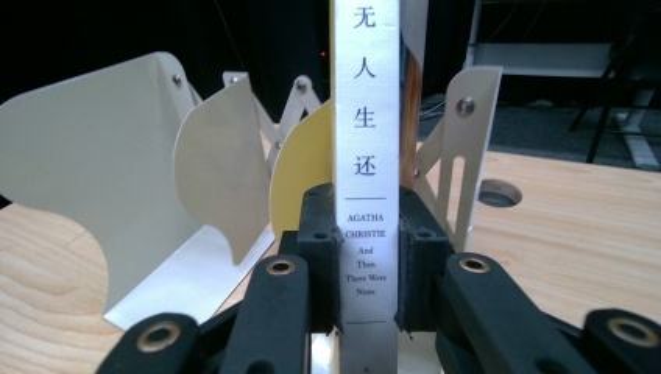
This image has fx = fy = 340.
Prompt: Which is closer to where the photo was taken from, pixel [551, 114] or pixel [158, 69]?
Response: pixel [158, 69]

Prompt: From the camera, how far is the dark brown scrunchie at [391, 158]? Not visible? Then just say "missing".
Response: missing

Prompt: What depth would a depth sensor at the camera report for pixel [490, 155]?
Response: 41.3 cm

